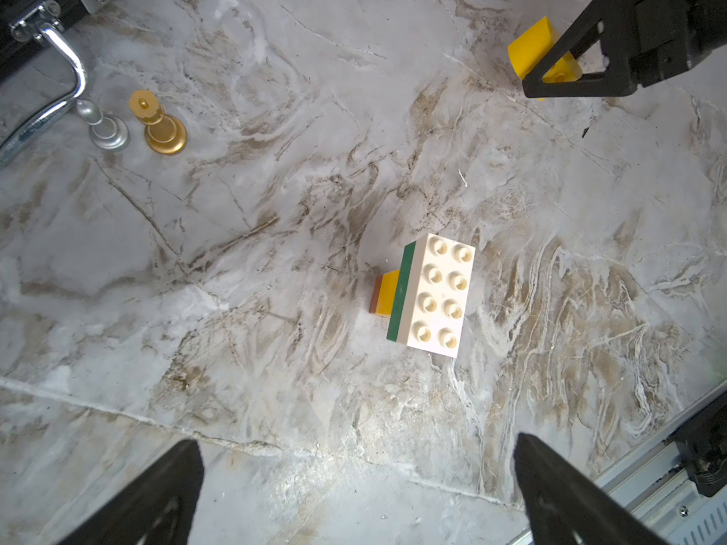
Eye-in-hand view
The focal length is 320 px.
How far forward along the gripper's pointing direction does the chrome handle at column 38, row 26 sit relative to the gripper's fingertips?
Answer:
19.4 cm in the pointing direction.
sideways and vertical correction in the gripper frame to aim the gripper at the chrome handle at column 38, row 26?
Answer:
Go 21.0 cm left and 13.0 cm up.
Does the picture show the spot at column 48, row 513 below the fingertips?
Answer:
Yes.
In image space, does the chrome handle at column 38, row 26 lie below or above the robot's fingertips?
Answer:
In the photo, the chrome handle at column 38, row 26 is above the robot's fingertips.
